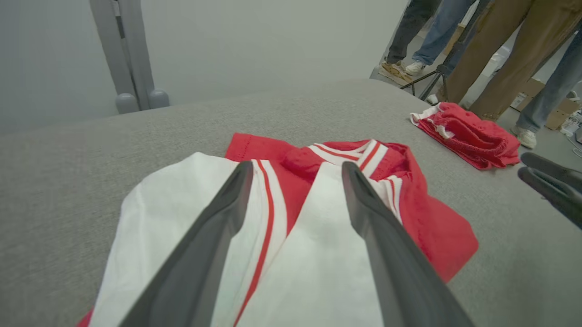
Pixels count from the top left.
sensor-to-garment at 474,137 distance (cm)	33.2
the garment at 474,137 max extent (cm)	15.5
